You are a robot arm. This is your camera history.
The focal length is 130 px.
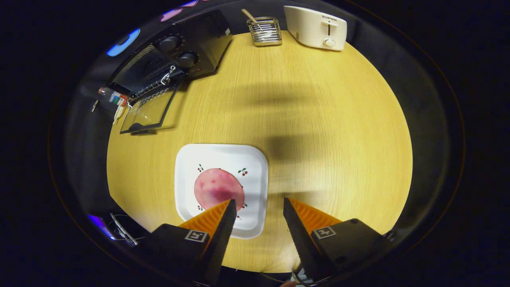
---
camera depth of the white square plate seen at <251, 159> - 185mm
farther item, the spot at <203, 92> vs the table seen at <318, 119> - The spot at <203, 92>
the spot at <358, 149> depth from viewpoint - 165mm
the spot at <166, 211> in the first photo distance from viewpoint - 217mm
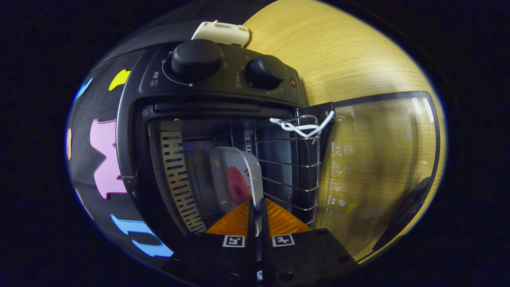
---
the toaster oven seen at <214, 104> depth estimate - 86mm
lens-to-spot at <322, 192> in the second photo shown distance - 152mm
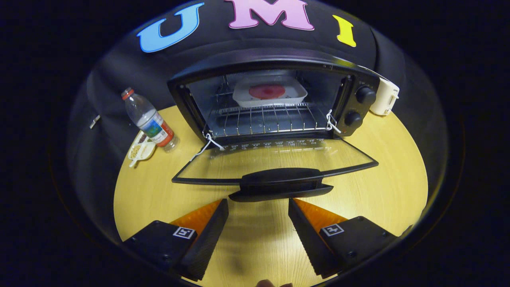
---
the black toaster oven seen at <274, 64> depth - 123mm
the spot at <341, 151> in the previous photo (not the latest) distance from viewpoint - 130mm
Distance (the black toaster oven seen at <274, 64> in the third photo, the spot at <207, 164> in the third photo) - 232mm
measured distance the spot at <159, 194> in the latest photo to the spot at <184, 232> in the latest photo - 236mm
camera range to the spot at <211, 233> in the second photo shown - 72mm
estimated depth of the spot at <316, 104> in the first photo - 184mm
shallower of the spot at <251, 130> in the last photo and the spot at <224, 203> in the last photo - The spot at <224, 203> in the last photo
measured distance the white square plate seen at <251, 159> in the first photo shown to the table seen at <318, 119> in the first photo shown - 124mm
